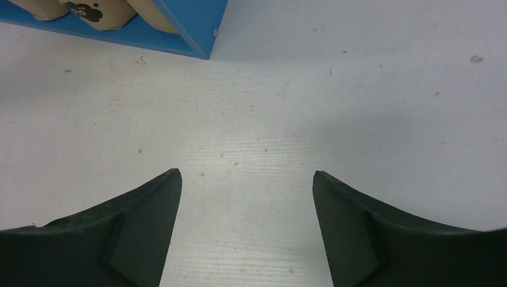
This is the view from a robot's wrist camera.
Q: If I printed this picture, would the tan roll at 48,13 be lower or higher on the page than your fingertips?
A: higher
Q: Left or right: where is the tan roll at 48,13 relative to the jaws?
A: left
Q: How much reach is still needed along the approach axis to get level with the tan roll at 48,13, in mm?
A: 304
